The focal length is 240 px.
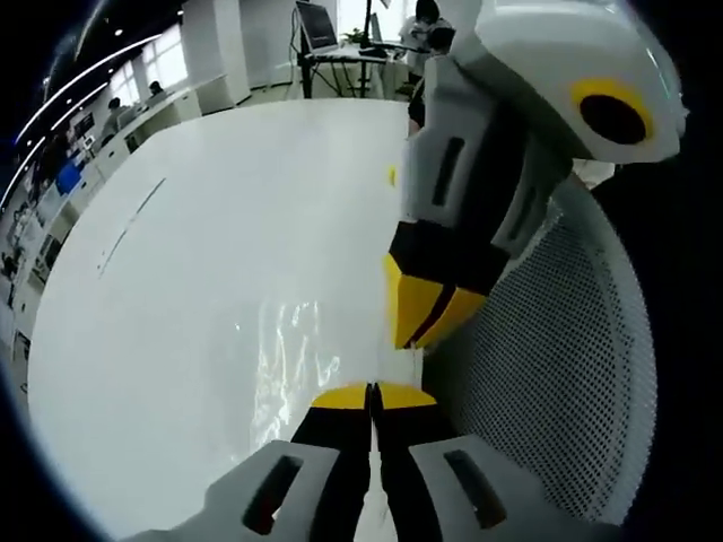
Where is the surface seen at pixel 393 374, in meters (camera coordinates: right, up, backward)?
(0.023, -0.092, -0.199)

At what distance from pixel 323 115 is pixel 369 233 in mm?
434

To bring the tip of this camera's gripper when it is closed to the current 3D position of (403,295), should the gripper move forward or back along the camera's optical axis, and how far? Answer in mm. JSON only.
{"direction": "back", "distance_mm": 20}

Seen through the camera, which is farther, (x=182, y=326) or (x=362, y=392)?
(x=182, y=326)

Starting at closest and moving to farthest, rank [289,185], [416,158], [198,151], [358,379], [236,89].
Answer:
[416,158], [358,379], [289,185], [198,151], [236,89]

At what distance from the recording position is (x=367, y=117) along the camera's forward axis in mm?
504

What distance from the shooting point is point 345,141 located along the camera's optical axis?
42.4cm

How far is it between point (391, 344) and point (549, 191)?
0.180 metres

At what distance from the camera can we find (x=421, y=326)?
0.121 metres

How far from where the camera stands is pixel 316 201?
320 millimetres

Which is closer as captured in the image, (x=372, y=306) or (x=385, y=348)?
(x=385, y=348)

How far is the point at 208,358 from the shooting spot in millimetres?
195

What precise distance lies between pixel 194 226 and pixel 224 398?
0.853ft

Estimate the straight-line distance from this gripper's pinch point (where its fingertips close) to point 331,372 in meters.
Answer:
0.090

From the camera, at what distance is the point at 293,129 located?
468 mm

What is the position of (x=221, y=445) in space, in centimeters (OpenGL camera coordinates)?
(-13.8, -16.4, -14.8)

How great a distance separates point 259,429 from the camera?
164 millimetres

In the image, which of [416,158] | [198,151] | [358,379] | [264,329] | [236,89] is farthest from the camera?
[236,89]

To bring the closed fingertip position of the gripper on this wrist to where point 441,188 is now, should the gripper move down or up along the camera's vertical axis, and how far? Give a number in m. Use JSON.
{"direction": "up", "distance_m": 0.082}

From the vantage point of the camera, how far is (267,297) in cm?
23.7

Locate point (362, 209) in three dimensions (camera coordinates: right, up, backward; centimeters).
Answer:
(-0.8, 8.2, -31.1)

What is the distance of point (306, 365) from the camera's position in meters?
0.202

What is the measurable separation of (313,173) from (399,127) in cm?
26.3

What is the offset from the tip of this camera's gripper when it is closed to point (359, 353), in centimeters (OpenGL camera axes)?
(-0.5, -2.5, -8.5)

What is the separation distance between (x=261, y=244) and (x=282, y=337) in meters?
0.125

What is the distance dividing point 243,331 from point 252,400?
0.234ft
